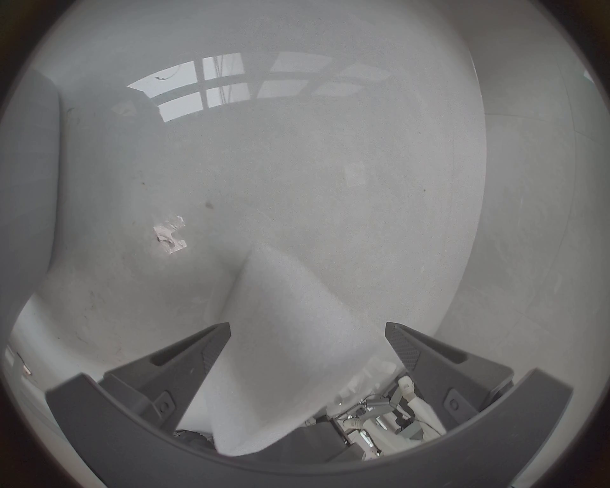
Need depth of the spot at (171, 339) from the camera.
I'd estimate 11.3 cm.
